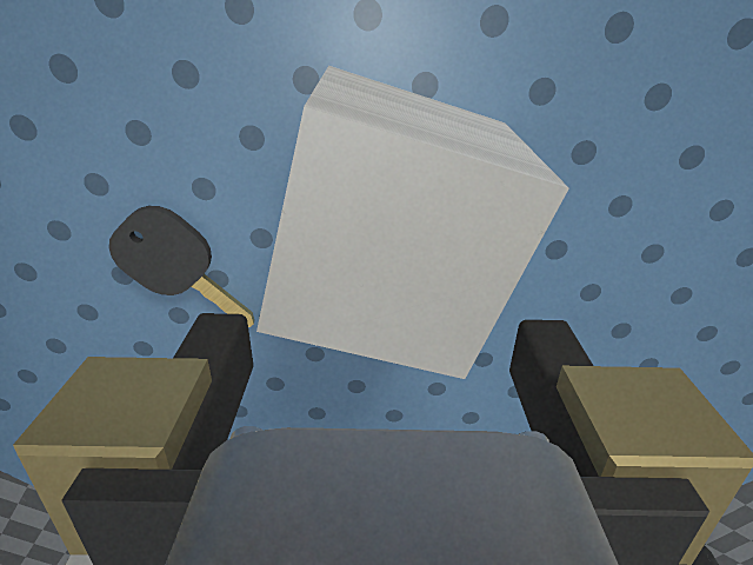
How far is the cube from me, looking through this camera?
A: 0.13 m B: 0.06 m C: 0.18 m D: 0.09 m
D
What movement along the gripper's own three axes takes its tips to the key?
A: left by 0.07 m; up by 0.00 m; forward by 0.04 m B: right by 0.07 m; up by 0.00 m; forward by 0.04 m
A
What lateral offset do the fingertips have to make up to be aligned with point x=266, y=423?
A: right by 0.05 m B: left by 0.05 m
B
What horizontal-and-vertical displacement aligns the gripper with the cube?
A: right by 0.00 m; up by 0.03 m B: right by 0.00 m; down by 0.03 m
A
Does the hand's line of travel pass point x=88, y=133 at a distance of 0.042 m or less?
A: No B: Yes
A
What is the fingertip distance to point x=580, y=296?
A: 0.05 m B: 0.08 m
B
